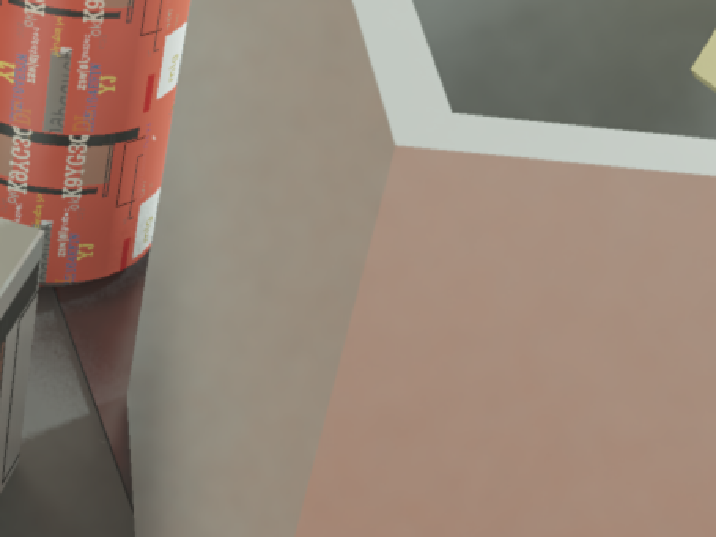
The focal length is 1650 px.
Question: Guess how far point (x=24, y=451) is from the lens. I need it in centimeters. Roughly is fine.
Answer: Close to 47 cm.

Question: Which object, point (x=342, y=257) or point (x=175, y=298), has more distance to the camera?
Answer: Looks like point (x=175, y=298).

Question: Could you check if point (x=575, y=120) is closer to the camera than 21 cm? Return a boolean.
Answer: False

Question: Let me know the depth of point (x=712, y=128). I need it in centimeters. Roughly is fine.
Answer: It's 45 cm away.

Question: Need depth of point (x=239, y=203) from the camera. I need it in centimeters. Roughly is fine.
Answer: That's 32 cm.

